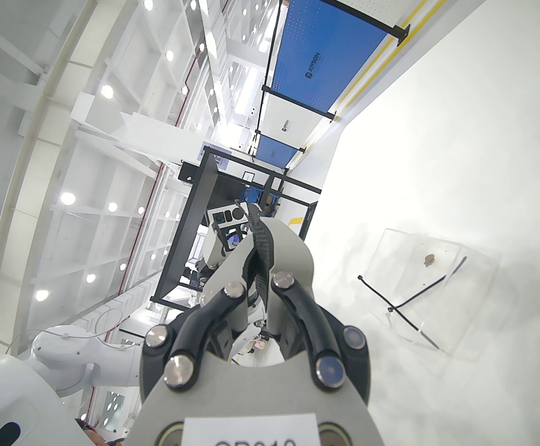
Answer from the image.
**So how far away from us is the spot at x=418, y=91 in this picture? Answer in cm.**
34.5 cm

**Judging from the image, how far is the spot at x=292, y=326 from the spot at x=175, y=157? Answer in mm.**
2464 mm

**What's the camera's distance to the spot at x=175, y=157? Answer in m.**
2.248 m

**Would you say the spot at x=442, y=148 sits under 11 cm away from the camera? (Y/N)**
N

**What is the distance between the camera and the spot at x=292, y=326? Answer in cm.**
7.5 cm

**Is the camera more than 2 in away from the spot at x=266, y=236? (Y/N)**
Y

